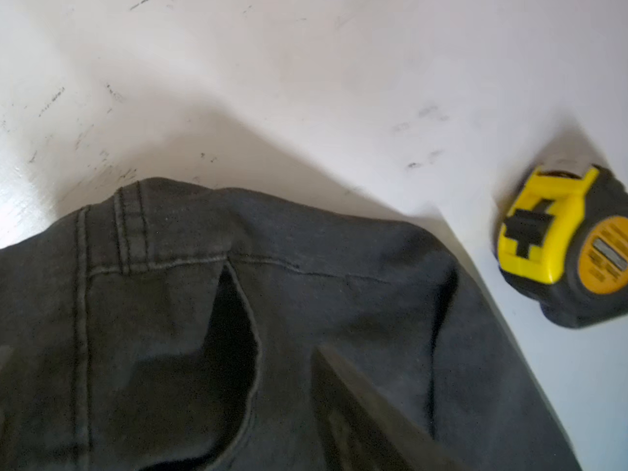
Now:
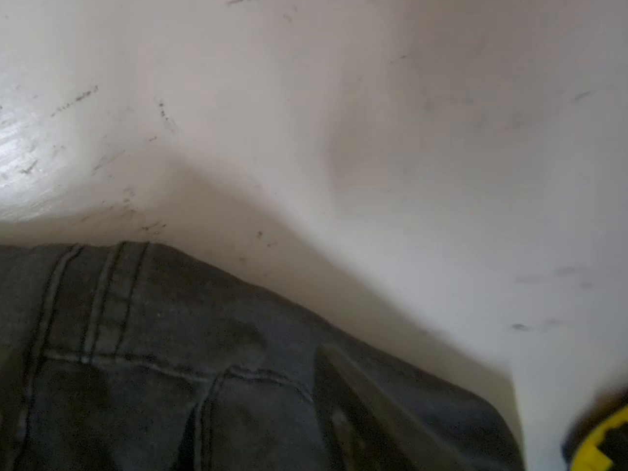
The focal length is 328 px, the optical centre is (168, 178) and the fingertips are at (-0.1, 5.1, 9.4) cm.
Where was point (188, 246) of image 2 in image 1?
[163, 175]
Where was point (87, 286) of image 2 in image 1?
[106, 219]
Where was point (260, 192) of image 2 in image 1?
[192, 125]
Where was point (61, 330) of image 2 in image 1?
[99, 252]
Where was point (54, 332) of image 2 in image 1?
[94, 255]
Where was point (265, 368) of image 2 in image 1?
[255, 253]
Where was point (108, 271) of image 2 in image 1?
[119, 201]
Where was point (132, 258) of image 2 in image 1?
[132, 190]
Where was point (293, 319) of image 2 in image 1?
[257, 199]
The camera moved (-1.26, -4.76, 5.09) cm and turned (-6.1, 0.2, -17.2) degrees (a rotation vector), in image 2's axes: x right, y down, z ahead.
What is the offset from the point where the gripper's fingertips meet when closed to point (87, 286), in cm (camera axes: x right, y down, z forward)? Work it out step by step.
Same point in image 1: (106, 219)
Lens distortion: small
Corrected for the turn = (106, 219) rotated by (6.1, -0.2, 17.2) degrees = (101, 164)
Shift in y = 164 - 286 = -122 px
Pixels from centre = 164 - 178 = -14 px
Depth = (focal length * move down - pixels from centre * move ahead) / shift = (328 * (-4.76) - (-14) * 5.09) / (-122) = (-1561.28 - (-71.26)) / (-122) = -1490.02 / (-122) = 12.2 cm
Right of the camera ≈ -3.0 cm
Down from the camera ≈ 3.8 cm
From the fingertips = (right, down, depth) - fingertips = (-3.0, 3.8, 12.2) - (-0.1, 5.1, 9.4) = (-2.9, -1.3, 2.8) cm
Would the fingertips close on that exact spot? no
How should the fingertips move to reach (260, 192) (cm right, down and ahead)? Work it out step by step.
Same point in image 1: (192, 125)
Lens distortion: small
Corrected for the turn = (192, 125) rotated by (6.1, -0.2, 17.2) degrees = (212, 99)
Shift in y = 99 - 192 = -93 px
Pixels from centre = 99 - 178 = -79 px
Depth = (focal length * move down - pixels from centre * move ahead) / shift = (328 * (-4.76) - (-79) * 5.09) / (-93) = (-1561.28 - (-402.11)) / (-93) = -1159.17 / (-93) = 12.5 cm
Right of the camera = (x - centre x) * depth / focal length = (260 - 168) * 12.5 / 328 = 3.5 cm
Down from the camera = (y - centre y) * depth / focal length = (192 - 178) * 12.5 / 328 = 0.5 cm
From the fingertips = (right, down, depth) - fingertips = (3.5, 0.5, 12.5) - (-0.1, 5.1, 9.4) = (3.6, -4.6, 3.1) cm
Would the fingertips close on that exact spot? no
